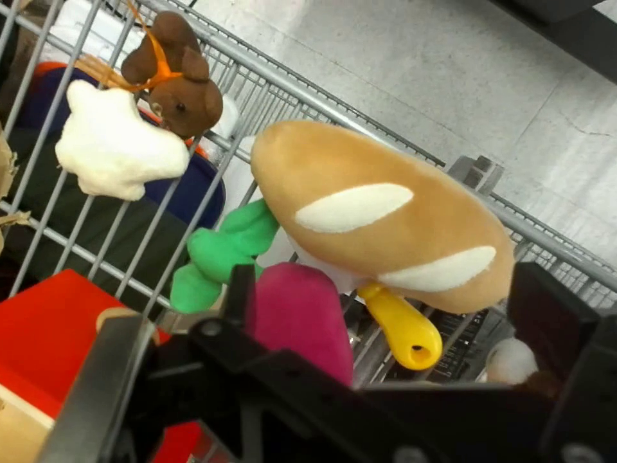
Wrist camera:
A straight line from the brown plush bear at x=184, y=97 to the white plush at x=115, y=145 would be 4 cm long.
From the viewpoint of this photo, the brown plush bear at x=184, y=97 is 23 cm away.
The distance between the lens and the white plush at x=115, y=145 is 24 cm.
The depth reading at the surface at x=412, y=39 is 91 cm.
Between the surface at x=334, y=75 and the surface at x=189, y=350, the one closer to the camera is the surface at x=189, y=350.
